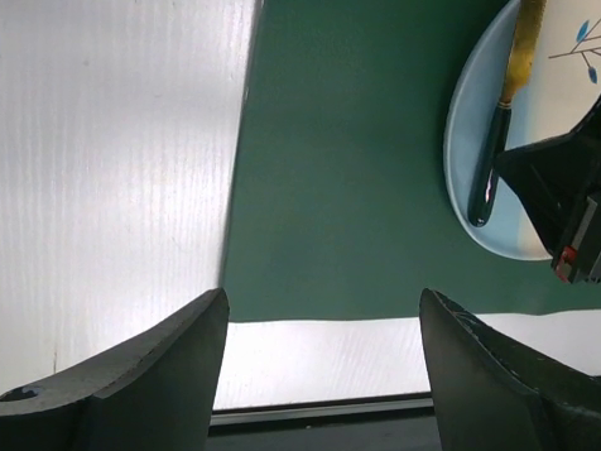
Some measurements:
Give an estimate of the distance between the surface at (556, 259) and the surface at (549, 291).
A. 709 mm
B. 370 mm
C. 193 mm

C

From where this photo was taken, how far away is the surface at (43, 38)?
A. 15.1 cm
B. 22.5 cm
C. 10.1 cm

B

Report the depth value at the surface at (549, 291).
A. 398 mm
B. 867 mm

A

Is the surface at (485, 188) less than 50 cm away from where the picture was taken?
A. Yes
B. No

A

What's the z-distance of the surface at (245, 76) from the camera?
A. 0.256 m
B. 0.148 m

A

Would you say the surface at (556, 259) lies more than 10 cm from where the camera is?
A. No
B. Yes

B

